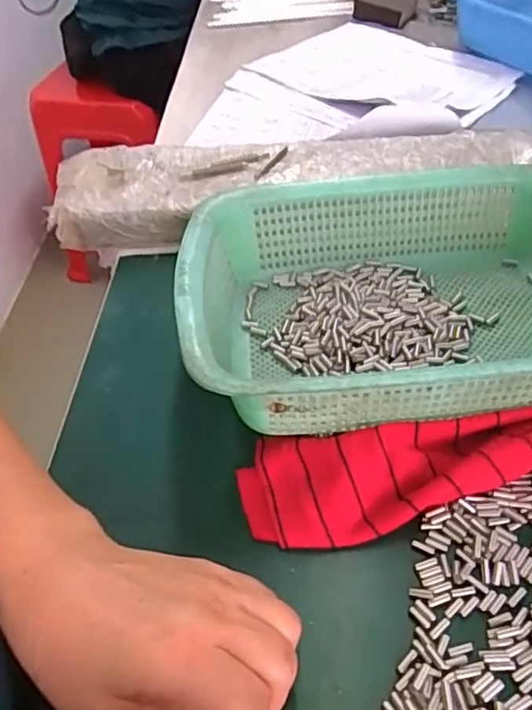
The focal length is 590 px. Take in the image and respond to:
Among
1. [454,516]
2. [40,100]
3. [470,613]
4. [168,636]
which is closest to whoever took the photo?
[168,636]

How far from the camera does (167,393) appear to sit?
439mm

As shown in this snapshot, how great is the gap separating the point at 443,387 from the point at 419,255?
192 mm

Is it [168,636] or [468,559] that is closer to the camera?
[168,636]

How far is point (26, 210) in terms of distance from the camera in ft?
5.46

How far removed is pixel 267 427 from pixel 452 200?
0.25m

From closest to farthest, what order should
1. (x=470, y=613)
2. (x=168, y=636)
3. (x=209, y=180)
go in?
(x=168, y=636), (x=470, y=613), (x=209, y=180)

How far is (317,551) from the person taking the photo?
1.091 ft

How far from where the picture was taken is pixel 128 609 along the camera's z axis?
24.7 cm

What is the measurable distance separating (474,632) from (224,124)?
604 millimetres

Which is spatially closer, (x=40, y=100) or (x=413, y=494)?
(x=413, y=494)

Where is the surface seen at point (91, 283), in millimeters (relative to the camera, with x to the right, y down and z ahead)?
(-470, -190, 1718)

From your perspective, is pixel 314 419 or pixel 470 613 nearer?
pixel 470 613

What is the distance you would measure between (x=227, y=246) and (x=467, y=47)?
53.6cm

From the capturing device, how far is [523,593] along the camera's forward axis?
0.30 metres

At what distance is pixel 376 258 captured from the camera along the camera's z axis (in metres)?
0.50

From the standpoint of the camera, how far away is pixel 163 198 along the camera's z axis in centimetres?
53.4

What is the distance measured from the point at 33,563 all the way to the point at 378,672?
0.17 m

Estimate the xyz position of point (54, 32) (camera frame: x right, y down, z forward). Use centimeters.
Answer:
(-46.2, -71.5, 144.7)

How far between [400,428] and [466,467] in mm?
46

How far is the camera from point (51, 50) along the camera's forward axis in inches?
57.41

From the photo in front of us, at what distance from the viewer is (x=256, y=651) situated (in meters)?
0.25

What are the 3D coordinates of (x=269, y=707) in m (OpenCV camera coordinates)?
(0.002, 0.153, 0.248)
